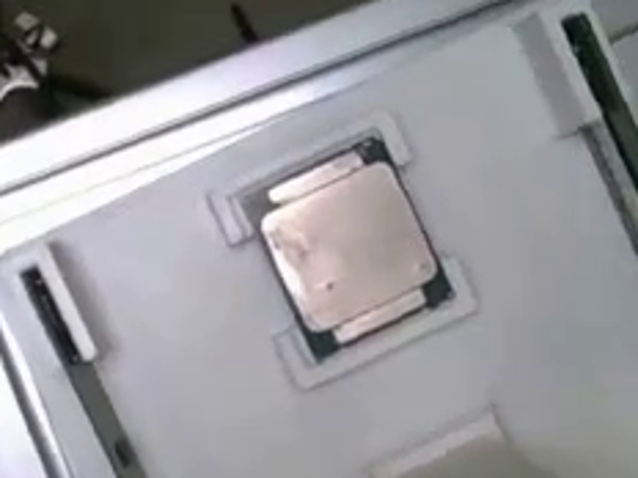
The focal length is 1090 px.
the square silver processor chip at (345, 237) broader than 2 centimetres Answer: Yes
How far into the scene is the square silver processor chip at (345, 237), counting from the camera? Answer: From where the picture was taken, the square silver processor chip at (345, 237) is about 31.0 centimetres away.
